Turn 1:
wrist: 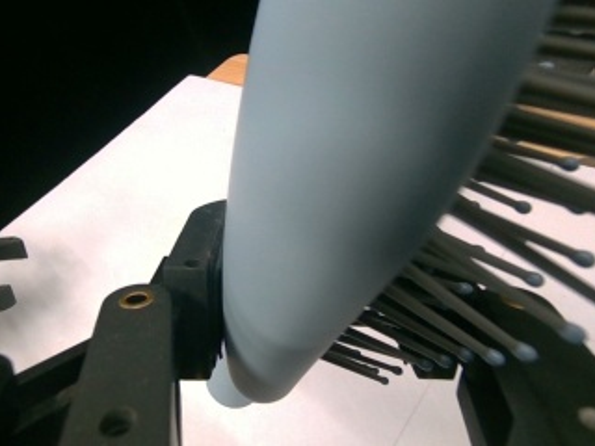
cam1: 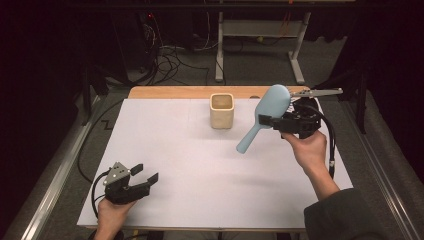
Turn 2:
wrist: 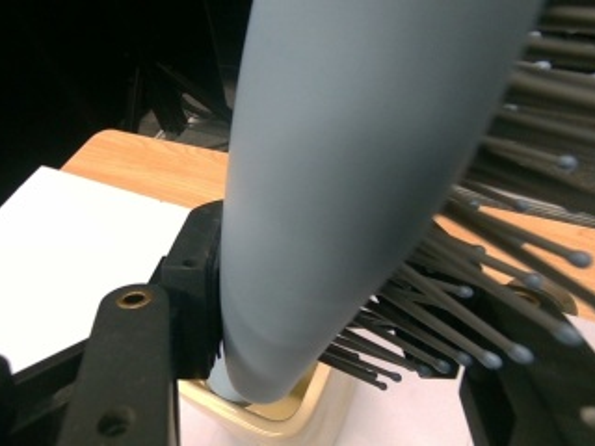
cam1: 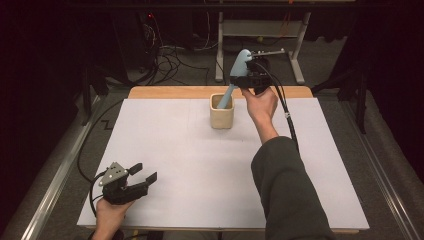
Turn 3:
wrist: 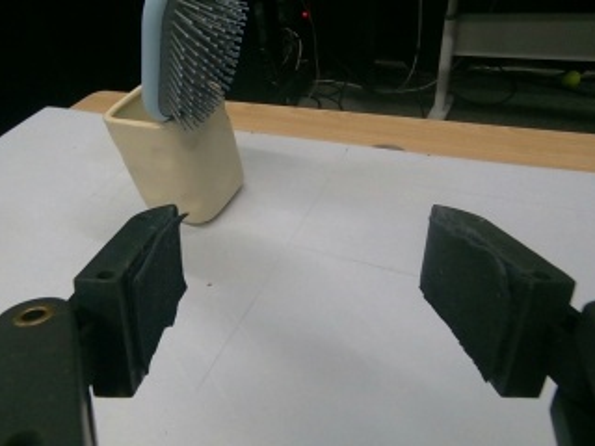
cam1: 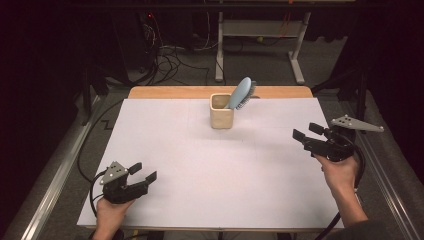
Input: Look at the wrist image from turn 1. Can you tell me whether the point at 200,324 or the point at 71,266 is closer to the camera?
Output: the point at 200,324
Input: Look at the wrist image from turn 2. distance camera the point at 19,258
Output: 39.6 centimetres
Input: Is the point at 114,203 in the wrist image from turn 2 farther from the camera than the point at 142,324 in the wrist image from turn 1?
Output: yes
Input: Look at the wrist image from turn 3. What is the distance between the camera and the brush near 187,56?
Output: 23.8 centimetres
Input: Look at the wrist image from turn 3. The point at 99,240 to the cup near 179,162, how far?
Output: 12.8 centimetres
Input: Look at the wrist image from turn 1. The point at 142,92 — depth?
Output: 122.6 centimetres
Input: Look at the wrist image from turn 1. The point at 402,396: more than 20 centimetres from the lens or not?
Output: yes
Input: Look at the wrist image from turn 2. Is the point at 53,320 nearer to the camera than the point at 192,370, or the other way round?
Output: the point at 192,370
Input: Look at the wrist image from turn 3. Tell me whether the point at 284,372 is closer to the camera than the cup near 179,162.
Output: yes
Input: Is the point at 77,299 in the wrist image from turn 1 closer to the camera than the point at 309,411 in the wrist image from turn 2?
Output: no
